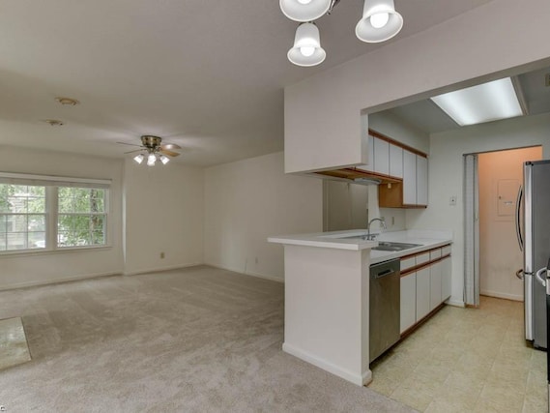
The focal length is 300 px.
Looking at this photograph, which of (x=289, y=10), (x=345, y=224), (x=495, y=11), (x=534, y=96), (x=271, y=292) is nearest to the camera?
(x=289, y=10)

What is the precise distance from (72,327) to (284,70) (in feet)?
11.1

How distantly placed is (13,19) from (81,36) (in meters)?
0.33

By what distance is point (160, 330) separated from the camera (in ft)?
10.2

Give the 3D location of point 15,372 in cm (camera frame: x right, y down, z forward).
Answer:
(-200, 128, 230)

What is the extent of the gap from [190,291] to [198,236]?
8.69ft

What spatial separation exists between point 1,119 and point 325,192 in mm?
4361

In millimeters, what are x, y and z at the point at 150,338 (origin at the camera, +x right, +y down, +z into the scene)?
(-1231, 1297, 2928)

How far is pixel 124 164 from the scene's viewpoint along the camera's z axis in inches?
239

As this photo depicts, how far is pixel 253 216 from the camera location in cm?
601

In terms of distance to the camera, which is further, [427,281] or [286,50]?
[427,281]

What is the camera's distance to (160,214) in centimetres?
649

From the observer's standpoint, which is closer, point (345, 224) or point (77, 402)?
point (77, 402)

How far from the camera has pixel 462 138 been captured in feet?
12.5

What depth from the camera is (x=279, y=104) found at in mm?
3099

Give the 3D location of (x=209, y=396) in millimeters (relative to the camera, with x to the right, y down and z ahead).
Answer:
(-444, 1279, 1999)

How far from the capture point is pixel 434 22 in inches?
68.6

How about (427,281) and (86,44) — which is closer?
(86,44)

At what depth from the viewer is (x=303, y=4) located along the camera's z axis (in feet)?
3.61

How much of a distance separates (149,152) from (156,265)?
3.04 metres

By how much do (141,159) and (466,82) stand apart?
3.99 metres

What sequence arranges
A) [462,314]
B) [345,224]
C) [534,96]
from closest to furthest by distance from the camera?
[534,96] < [462,314] < [345,224]

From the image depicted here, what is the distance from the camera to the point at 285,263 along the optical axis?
2675 millimetres
